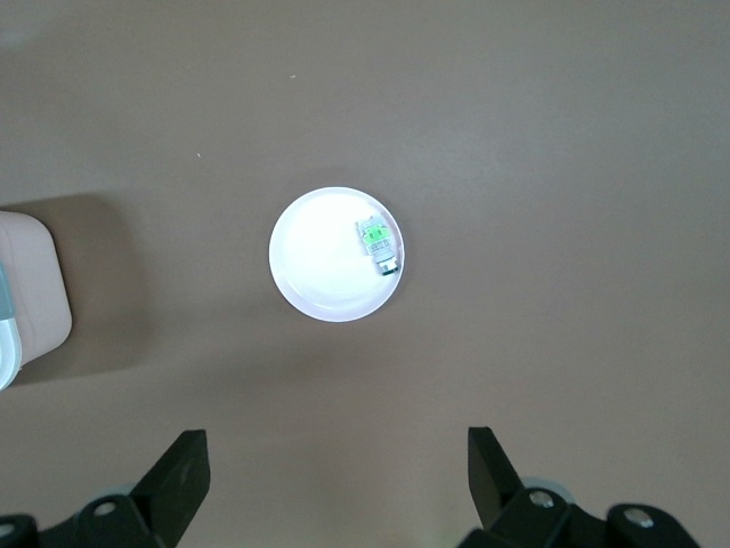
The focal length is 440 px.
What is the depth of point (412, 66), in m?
0.586
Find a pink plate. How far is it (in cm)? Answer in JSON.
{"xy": [313, 257], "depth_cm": 61.8}
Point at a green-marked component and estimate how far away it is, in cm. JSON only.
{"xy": [379, 243], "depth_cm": 58.6}
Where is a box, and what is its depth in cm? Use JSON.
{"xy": [29, 292], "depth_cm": 54.0}
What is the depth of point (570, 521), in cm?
9.9
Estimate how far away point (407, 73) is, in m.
0.587
